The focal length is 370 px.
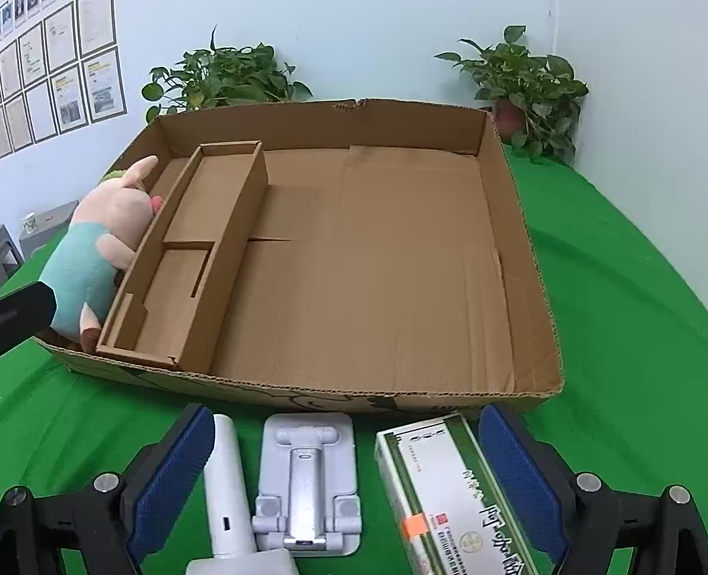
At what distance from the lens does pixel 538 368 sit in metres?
0.247

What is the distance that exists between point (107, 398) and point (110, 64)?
1.568 m

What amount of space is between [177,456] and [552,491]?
3.53 inches

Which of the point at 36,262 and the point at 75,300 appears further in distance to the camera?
the point at 36,262

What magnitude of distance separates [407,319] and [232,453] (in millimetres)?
184

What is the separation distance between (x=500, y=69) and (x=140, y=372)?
4.172 feet

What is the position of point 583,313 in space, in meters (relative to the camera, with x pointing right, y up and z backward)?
(0.287, -0.029, -0.390)

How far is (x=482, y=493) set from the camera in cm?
19.0

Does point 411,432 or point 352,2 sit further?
point 352,2

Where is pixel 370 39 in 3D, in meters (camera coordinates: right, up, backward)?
(0.062, 0.842, -1.030)

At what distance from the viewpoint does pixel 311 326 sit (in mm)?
319

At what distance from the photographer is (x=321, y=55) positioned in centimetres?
106.9

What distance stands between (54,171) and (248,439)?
2074mm

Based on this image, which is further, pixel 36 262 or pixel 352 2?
pixel 352 2

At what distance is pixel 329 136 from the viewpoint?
0.464m

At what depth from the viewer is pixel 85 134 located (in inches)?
50.71

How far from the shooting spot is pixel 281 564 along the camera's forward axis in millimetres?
155

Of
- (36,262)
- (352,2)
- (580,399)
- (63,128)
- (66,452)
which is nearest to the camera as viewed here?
(66,452)

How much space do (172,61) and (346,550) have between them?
5.050 ft

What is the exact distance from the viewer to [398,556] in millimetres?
188

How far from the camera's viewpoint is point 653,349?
0.326 metres

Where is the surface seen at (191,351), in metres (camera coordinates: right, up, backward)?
(-0.125, -0.049, -0.258)

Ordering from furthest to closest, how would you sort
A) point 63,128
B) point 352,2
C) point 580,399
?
point 63,128 > point 352,2 > point 580,399
